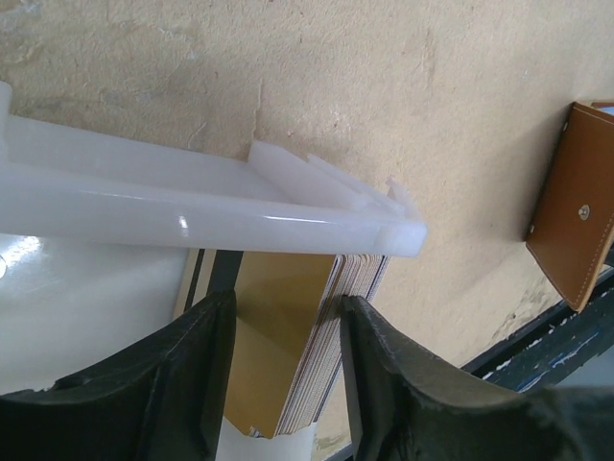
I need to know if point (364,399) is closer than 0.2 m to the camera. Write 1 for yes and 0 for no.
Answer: 1
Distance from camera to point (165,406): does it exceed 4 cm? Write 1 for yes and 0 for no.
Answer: 1
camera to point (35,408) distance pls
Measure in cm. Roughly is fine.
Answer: approx. 4 cm
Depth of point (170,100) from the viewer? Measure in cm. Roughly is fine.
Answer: approx. 14 cm
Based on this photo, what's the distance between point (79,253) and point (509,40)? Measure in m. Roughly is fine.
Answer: approx. 0.22 m
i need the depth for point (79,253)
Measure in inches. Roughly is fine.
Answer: approx. 6 in
